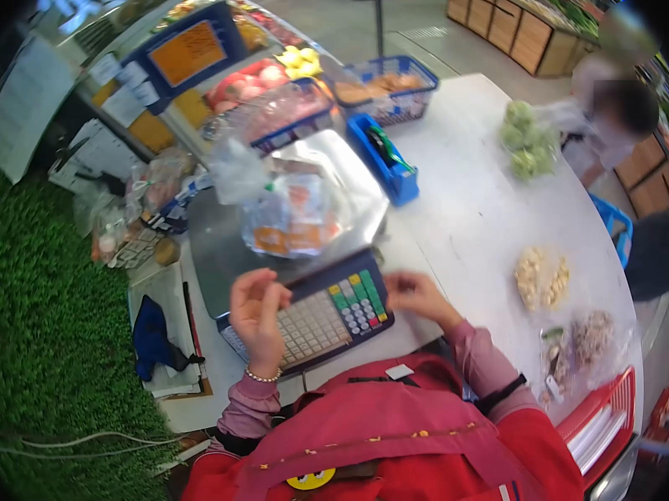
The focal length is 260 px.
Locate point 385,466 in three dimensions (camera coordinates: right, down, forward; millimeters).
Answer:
(41, 168, 144)

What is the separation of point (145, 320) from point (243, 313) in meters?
0.47

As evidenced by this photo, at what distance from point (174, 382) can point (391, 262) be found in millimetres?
599

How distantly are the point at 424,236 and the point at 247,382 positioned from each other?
446 millimetres

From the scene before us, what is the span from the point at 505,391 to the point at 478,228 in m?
0.36

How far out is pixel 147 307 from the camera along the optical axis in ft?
1.80

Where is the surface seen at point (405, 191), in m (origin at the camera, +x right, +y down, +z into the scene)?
(0.152, -0.127, 0.524)

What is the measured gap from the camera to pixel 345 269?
16.03 inches

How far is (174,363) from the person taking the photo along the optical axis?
49.2 centimetres

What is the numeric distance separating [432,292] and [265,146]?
45.9 cm

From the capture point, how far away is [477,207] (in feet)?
1.78

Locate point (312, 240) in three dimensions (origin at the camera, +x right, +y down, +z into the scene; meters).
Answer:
(-0.032, -0.014, 0.363)

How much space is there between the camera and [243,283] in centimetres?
30.5

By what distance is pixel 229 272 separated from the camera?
1.374 feet

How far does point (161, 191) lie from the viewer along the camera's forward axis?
47.9 centimetres

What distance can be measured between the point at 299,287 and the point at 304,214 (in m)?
0.12

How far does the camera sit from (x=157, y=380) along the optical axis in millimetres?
491

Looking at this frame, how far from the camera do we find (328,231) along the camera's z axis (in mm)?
377
